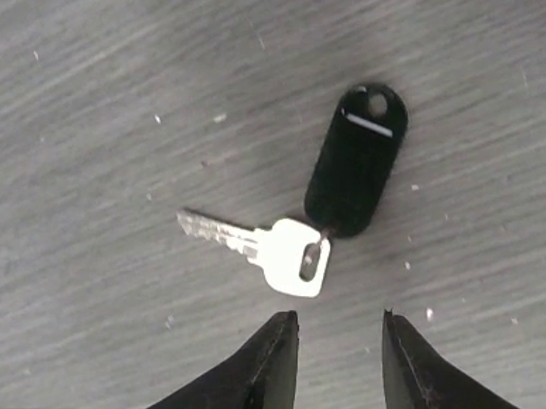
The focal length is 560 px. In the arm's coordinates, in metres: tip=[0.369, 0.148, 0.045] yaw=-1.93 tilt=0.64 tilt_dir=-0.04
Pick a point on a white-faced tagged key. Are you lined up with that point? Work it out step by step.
White-faced tagged key: pixel (289, 250)
Going straight down, the gripper lands at: (363, 289)
Offset right in the image ≈ -0.024 m
Offset up in the image ≈ 0.012 m
Image right, in the arm's axes = (cos(yaw), sin(yaw)) = (cos(-1.93), sin(-1.93)) = (-0.352, -0.936)
Image up, in the arm's axes = (-sin(yaw), cos(yaw)) = (0.936, -0.352)
Move = offset right · image right + offset up · image up = -0.024 · (-0.352, -0.936) + 0.012 · (0.936, -0.352) = (0.020, 0.018) m
Goal = tip + move = (0.369, 0.148) + (0.020, 0.018) = (0.389, 0.166) m
Length of the move = √(0.020² + 0.018²) = 0.027 m
Lined up (within 0.02 m)? 0.027 ≥ 0.02, so no
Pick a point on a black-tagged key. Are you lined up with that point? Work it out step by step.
Black-tagged key: pixel (368, 127)
Going straight down, the gripper lands at: (363, 289)
Offset right in the image ≈ 0.002 m
Offset up in the image ≈ 0.051 m
Image right, in the arm's axes = (cos(yaw), sin(yaw)) = (cos(-1.93), sin(-1.93)) = (-0.352, -0.936)
Image up, in the arm's axes = (-sin(yaw), cos(yaw)) = (0.936, -0.352)
Move = offset right · image right + offset up · image up = 0.002 · (-0.352, -0.936) + 0.051 · (0.936, -0.352) = (0.047, -0.020) m
Goal = tip + move = (0.369, 0.148) + (0.047, -0.020) = (0.416, 0.128) m
Length of the move = √(0.047² + (-0.020)²) = 0.051 m
Lined up (within 0.02 m)? 0.051 ≥ 0.02, so no
